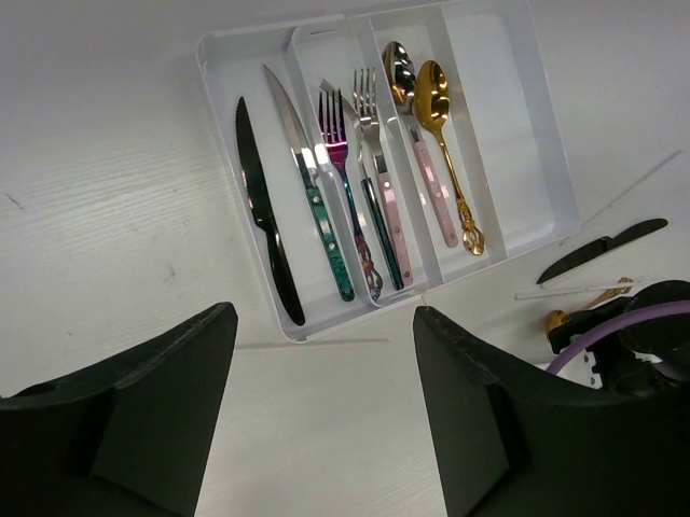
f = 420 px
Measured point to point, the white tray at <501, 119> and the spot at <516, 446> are 18.4 inches apart.
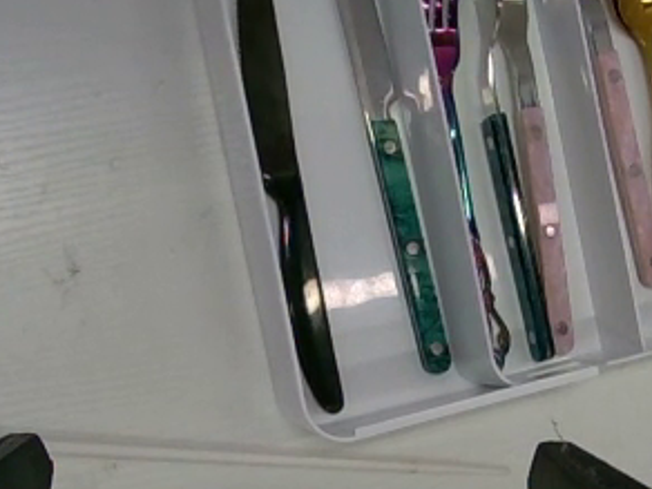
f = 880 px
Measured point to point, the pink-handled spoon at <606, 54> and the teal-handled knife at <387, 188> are 5.2 inches apart.
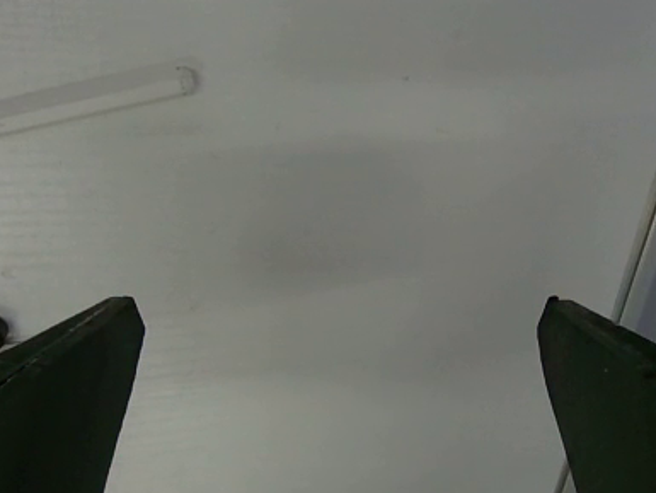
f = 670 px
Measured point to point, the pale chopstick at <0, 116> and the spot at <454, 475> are 8.9 inches apart.
